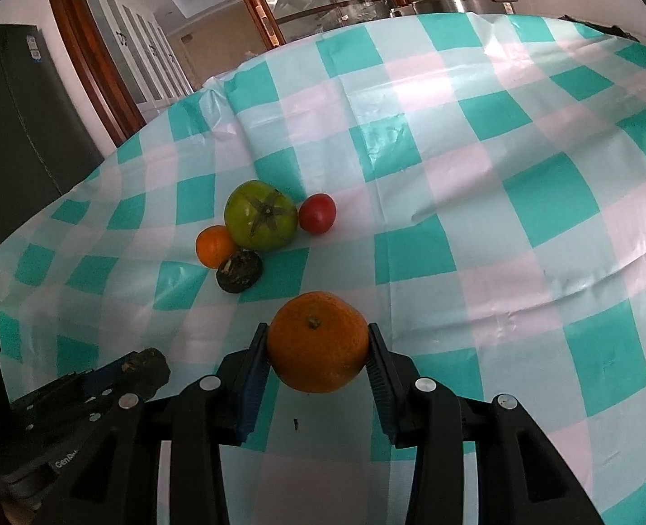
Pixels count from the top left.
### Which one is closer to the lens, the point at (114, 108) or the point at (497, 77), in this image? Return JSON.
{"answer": "point at (497, 77)"}

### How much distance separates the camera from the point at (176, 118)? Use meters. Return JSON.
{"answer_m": 0.276}

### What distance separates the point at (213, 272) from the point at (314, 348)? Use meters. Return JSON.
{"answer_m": 0.210}

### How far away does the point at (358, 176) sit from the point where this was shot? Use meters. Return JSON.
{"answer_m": 0.254}

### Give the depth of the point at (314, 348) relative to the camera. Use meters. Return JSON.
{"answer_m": 0.091}

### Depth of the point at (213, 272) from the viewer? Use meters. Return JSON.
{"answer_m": 0.269}

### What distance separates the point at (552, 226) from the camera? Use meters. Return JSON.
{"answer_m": 0.131}

